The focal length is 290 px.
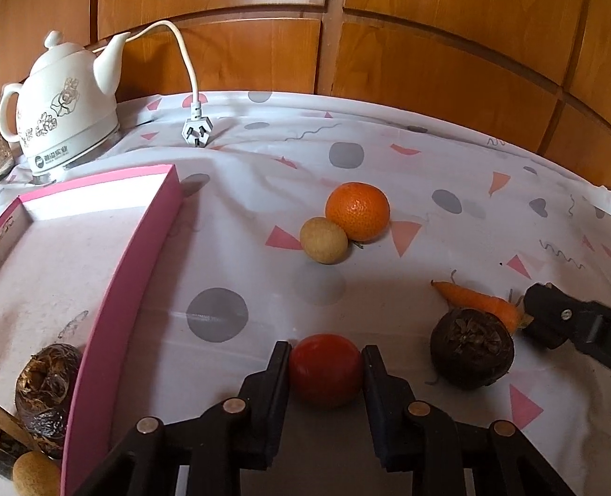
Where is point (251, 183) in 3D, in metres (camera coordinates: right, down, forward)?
(-0.040, -0.048, 0.207)

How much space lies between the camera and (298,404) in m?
0.10

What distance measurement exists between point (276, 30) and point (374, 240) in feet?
1.07

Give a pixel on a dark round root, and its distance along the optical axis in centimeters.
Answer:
(471, 353), 10.4 centimeters

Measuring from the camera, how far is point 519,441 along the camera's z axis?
0.160 ft

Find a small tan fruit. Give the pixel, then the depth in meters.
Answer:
[323, 240], 0.154 meters

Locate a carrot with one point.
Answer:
(478,301)

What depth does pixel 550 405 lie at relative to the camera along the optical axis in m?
0.10

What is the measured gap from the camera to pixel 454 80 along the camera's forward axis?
322mm

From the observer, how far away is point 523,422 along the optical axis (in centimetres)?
9.2

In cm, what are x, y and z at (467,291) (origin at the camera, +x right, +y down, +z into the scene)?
(9.3, 2.4, 14.6)

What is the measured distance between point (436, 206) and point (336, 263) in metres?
0.12

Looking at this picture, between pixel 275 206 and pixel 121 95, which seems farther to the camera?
pixel 121 95

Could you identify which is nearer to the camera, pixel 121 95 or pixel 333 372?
pixel 333 372

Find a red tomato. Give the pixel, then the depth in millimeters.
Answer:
[326,369], 96 millimeters

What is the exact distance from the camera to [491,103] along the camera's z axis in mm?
330

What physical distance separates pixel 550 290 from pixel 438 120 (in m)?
0.31

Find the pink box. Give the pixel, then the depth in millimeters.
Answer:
[112,287], 99 millimeters

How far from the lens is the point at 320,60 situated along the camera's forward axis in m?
0.34

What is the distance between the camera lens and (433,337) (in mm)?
119

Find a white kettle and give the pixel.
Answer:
(66, 109)

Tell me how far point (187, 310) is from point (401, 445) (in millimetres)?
109
